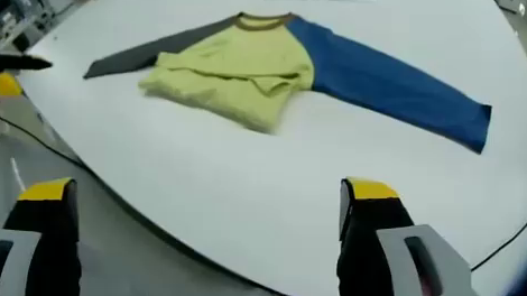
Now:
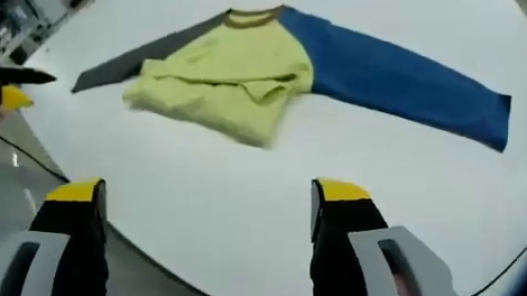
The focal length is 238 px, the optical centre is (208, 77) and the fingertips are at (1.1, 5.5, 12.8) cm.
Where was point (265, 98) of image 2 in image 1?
[272, 91]
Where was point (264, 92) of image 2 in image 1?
[270, 86]
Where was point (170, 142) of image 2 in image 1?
[183, 127]
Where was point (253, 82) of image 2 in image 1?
[262, 78]
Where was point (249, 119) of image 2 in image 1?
[256, 108]
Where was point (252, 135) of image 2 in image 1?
[258, 121]
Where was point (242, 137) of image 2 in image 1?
[249, 123]
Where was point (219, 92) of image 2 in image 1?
[230, 85]
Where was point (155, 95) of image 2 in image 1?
[170, 85]
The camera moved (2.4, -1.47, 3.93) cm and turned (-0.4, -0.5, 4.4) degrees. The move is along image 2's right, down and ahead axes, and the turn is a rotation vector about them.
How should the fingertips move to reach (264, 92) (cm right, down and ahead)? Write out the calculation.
Same point in image 1: (270, 86)
Lens distortion: small
Corrected for the turn = (270, 86) rotated by (0.4, 0.5, -4.4) degrees = (273, 79)
Parallax in y = 79 - 92 = -13 px
Pixels from centre = 79 - 77 = 2 px
Depth = (focal length * move down - pixels from centre * move ahead) / parallax = (238 * (-1.47) - 2 * 3.93) / (-13) = (-349.86 - 7.86) / (-13) = -357.72 / (-13) = 27.5 cm
Right of the camera = (x - centre x) * depth / focal length = (264 - 208) * 27.5 / 238 = 6.5 cm
Down from the camera = (y - centre y) * depth / focal length = (92 - 77) * 27.5 / 238 = 1.7 cm
Offset = (right, down, depth) - fingertips = (6.5, 1.7, 27.5) - (1.1, 5.5, 12.8) = (5.4, -3.8, 14.7) cm
Between the fingers? no
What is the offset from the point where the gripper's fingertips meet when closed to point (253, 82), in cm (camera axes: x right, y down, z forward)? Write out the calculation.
Same point in image 1: (262, 78)
Lens distortion: small
Corrected for the turn = (262, 78) rotated by (0.4, 0.5, -4.4) degrees = (264, 72)
Parallax in x = 264 - 253 = 11 px
Pixels from centre = 264 - 208 = 56 px
Depth = (focal length * move right - pixels from centre * move ahead) / parallax = (238 * 2.4 - 56 * 3.93) / 11 = (571.2 - 220.08) / 11 = 351.12 / 11 = 31.9 cm
Right of the camera ~ 6.2 cm
Down from the camera ~ 0.6 cm
Offset = (right, down, depth) - fingertips = (6.2, 0.6, 31.9) - (1.1, 5.5, 12.8) = (5.1, -4.9, 19.1) cm
Between the fingers? no
